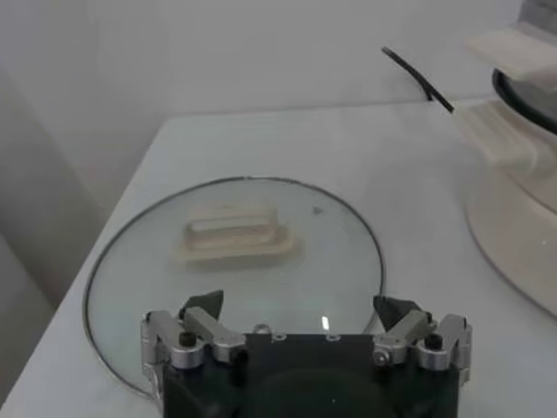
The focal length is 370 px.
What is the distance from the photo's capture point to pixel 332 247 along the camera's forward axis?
376 millimetres

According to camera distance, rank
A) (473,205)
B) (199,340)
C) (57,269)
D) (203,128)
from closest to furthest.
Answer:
(199,340) → (473,205) → (203,128) → (57,269)

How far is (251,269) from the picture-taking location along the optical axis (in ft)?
1.173

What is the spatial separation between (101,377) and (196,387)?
0.203 m

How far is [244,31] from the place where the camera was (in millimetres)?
553

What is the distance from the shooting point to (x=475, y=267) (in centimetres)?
35.3

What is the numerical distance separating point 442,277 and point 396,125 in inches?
11.41

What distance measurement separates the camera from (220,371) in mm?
141

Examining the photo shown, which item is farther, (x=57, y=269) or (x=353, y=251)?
(x=57, y=269)

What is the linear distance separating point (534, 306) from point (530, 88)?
181 mm

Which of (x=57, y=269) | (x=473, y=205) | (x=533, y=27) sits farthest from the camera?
(x=57, y=269)

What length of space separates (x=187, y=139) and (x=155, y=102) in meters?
0.107

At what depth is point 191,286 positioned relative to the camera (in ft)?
1.134

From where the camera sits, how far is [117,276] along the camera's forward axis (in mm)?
361

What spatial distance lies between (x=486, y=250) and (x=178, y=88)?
499 millimetres

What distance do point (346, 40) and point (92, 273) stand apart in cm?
46.9

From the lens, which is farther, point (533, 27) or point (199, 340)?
point (533, 27)

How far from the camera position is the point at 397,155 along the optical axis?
19.87 inches

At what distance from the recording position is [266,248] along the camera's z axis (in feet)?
1.095

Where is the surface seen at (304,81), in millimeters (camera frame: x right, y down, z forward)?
(42, -205, 602)

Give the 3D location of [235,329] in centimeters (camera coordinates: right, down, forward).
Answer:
(-3.6, 10.1, 31.2)

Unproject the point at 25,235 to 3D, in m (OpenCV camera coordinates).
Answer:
(-0.547, 0.058, 0.801)

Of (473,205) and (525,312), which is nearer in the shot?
(525,312)
